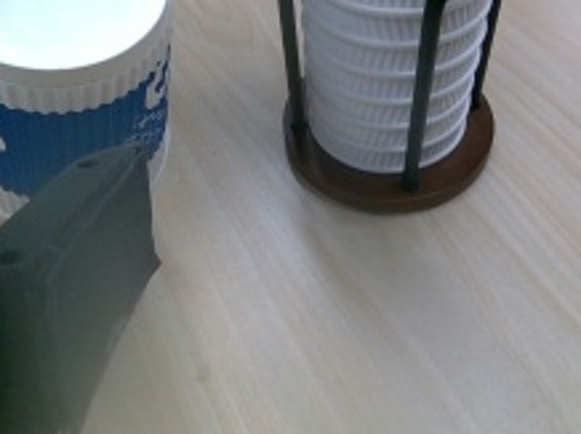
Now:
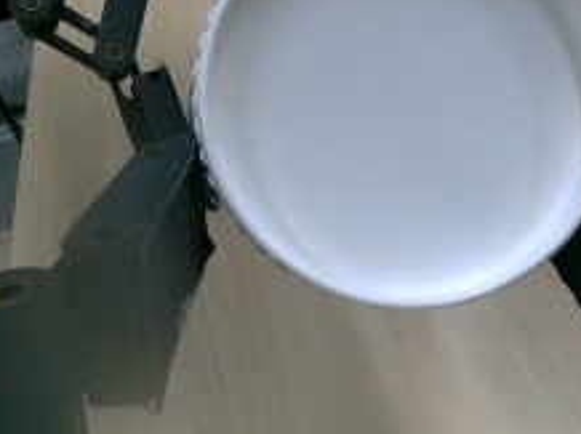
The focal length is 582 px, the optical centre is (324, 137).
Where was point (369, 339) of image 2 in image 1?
[199, 431]
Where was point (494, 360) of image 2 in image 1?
[317, 432]
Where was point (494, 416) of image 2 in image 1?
out of view
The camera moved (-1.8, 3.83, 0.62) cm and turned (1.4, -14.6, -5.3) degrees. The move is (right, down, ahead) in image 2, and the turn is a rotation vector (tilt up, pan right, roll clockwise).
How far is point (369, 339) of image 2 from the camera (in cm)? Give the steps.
Same point in image 1: (199, 431)
Lens distortion: small
Corrected for the turn = (199, 431) rotated by (-1.4, 14.6, 5.3) degrees = (322, 435)
Parallax in y = 435 - 339 = 96 px
Pixels from centre = 435 - 137 = 298 px
Depth = (focal length · move down - pixels from centre · move ahead) / parallax = (582 · 3.83 - 298 · 0.62) / 96 = (2229.06 - 184.76) / 96 = 2044.3 / 96 = 21.3 cm
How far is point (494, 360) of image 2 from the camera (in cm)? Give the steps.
Same point in image 1: (317, 432)
Lens distortion: small
Corrected for the turn = (317, 432) rotated by (-1.4, 14.6, 5.3) degrees = (439, 463)
Parallax in y = 463 - 360 = 103 px
Pixels from centre = 463 - 137 = 326 px
Depth = (focal length · move down - pixels from centre · move ahead) / parallax = (582 · 3.83 - 326 · 0.62) / 103 = (2229.06 - 202.12) / 103 = 2026.94 / 103 = 19.7 cm
